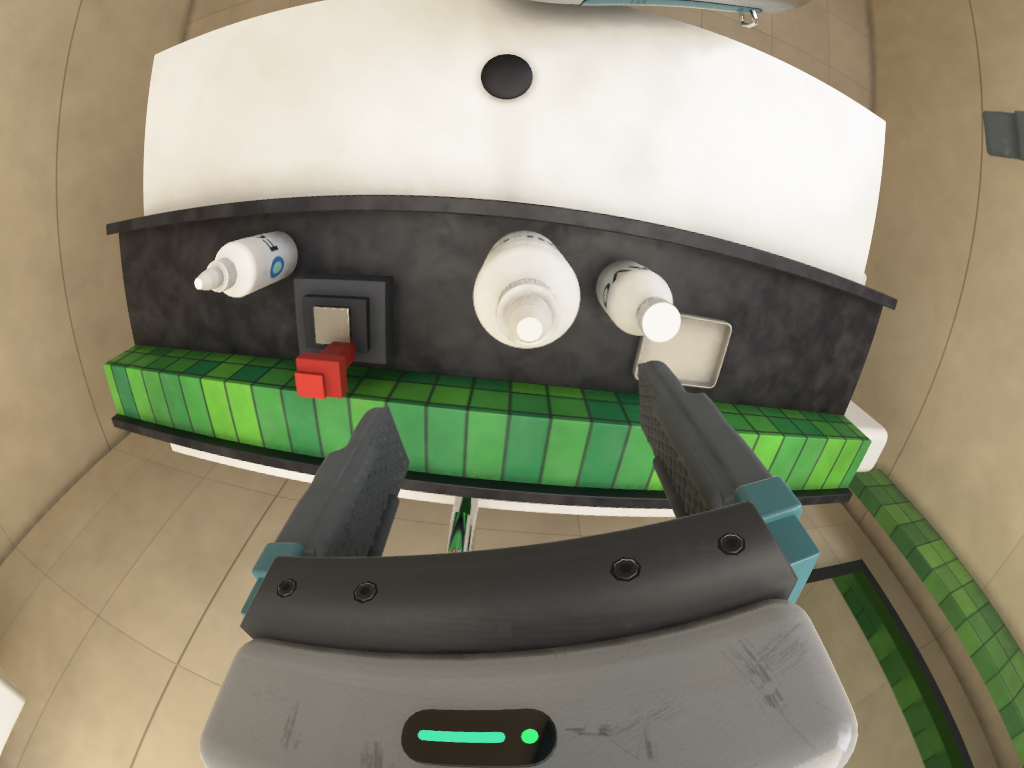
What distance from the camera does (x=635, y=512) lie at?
0.691 meters

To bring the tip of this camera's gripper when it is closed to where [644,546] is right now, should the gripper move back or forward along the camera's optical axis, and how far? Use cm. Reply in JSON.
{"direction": "back", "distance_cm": 9.4}

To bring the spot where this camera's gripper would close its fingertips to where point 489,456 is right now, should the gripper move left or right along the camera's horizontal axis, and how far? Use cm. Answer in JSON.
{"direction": "left", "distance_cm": 3.0}

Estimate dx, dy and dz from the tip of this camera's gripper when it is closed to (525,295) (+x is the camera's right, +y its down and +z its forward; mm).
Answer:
(8, -75, 128)

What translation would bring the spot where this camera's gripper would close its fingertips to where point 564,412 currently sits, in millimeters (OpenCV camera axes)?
(63, 23, 342)

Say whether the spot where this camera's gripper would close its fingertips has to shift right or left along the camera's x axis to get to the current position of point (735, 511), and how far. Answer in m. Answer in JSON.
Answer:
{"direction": "right", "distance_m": 0.037}

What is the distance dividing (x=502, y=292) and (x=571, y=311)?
0.065 metres

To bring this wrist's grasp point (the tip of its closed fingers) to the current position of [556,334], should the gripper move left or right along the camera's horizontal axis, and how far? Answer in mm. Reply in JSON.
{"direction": "right", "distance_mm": 36}

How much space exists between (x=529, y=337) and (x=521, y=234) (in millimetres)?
194

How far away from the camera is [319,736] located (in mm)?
35

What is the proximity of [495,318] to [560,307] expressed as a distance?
2.08 inches

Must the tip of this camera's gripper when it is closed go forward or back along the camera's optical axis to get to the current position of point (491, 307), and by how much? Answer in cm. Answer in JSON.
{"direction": "forward", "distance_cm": 16.5}

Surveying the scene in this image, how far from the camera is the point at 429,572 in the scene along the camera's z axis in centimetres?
6.2

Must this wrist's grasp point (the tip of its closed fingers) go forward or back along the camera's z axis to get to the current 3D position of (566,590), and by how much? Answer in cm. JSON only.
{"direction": "back", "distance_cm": 9.8}

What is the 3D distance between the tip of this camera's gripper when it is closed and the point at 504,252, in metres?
0.203

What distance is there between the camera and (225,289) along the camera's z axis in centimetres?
36.0

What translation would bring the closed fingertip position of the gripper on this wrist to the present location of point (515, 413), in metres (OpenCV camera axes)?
(0.003, 0.023, 0.328)

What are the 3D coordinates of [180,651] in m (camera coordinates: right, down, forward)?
(-0.719, 0.580, 0.523)

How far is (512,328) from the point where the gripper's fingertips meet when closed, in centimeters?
12.5

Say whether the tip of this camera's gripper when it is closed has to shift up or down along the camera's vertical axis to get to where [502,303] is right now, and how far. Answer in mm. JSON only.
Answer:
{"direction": "up", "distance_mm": 70}
